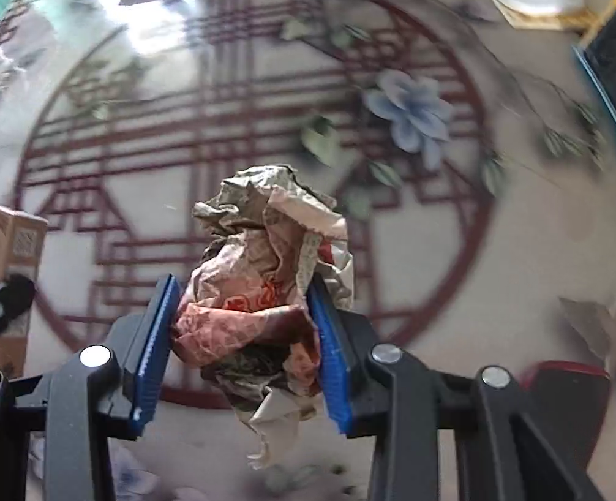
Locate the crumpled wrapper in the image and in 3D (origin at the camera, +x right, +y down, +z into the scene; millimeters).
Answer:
[268, 269], at (-12, 6, 120)

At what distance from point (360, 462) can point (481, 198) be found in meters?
0.19

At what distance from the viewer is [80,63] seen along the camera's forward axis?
32.8 centimetres

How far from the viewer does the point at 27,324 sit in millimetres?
140

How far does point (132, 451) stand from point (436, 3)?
0.47 meters

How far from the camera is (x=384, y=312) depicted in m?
0.23

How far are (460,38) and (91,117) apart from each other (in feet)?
1.20

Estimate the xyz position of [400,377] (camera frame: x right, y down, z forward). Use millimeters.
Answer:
(21, 29, 80)

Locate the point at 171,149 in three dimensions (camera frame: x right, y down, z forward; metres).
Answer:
(-0.109, -0.080, 0.279)

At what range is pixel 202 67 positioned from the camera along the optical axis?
0.30 metres

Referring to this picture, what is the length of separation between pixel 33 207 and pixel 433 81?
1.217 feet

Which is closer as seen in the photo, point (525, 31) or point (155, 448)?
point (155, 448)

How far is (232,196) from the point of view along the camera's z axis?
12.1 centimetres

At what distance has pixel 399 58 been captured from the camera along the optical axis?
0.956 ft

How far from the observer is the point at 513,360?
0.21 m

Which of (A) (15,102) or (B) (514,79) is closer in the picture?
(B) (514,79)

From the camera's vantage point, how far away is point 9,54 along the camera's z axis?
1.181ft
